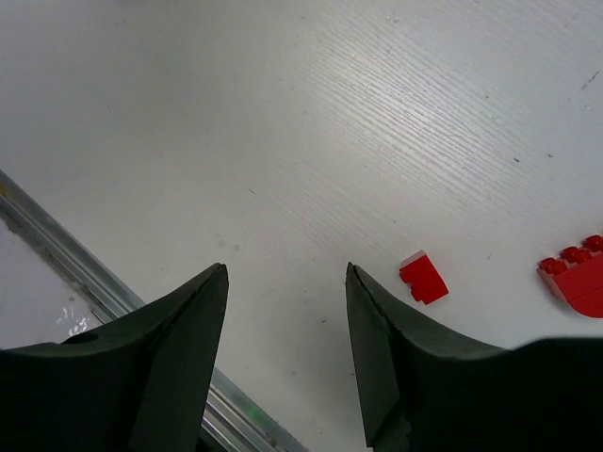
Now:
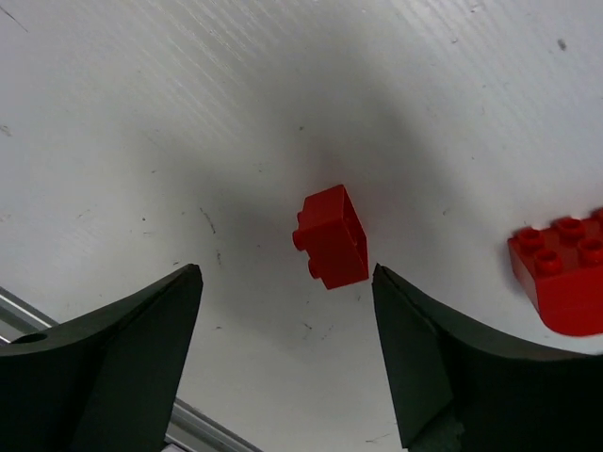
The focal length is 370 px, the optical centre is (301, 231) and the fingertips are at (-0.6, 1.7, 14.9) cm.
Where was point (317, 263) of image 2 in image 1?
[416, 289]
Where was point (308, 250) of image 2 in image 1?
[410, 282]
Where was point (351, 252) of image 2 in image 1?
[435, 278]
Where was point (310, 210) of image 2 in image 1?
[406, 264]
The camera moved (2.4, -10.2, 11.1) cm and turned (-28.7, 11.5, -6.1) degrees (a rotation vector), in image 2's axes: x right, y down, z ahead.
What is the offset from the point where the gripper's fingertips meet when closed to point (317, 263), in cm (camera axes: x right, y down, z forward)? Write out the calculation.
Same point in image 1: (416, 289)
Lens distortion: small
Corrected for the turn = (416, 289) rotated by (28.7, -11.5, 6.1) degrees = (344, 107)
Parallax in y = 107 - 263 = -156 px
Pixels from centre = 107 - 231 = -124 px
Depth = (focal length * move down - pixels from centre * move ahead) / parallax = (370 * (-10.2) - (-124) * 11.1) / (-156) = (-3774 - (-1376.4)) / (-156) = -2397.6 / (-156) = 15.4 cm
Right of the camera = (x - centre x) * depth / focal length = (317 - 301) * 15.4 / 370 = 0.7 cm
Down from the camera = (y - centre y) * depth / focal length = (263 - 231) * 15.4 / 370 = 1.3 cm
From the fingertips = (right, down, depth) - fingertips = (0.7, 1.3, 15.4) - (-0.6, 1.7, 14.9) = (1.3, -0.4, 0.5) cm
Is that point where the fingertips would close? maybe
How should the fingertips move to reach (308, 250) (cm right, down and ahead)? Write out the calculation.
Same point in image 1: (410, 282)
Lens distortion: small
Corrected for the turn = (410, 282) rotated by (28.7, -11.5, 6.1) degrees = (339, 99)
Parallax in y = 99 - 250 = -151 px
Pixels from centre = 99 - 231 = -132 px
Depth = (focal length * move down - pixels from centre * move ahead) / parallax = (370 * (-10.2) - (-132) * 11.1) / (-151) = (-3774 - (-1465.2)) / (-151) = -2308.8 / (-151) = 15.3 cm
Right of the camera = (x - centre x) * depth / focal length = (308 - 301) * 15.3 / 370 = 0.3 cm
Down from the camera = (y - centre y) * depth / focal length = (250 - 231) * 15.3 / 370 = 0.8 cm
From the fingertips = (right, down, depth) - fingertips = (0.3, 0.8, 15.3) - (-0.6, 1.7, 14.9) = (0.9, -0.9, 0.4) cm
Is that point where the fingertips would close? maybe
